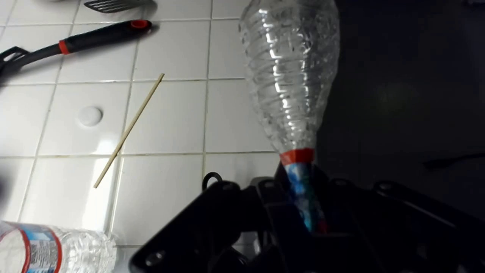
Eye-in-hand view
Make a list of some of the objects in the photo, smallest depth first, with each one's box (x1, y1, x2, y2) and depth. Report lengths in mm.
white round cap: [78, 106, 102, 127], 397 mm
black spatula: [0, 20, 152, 76], 426 mm

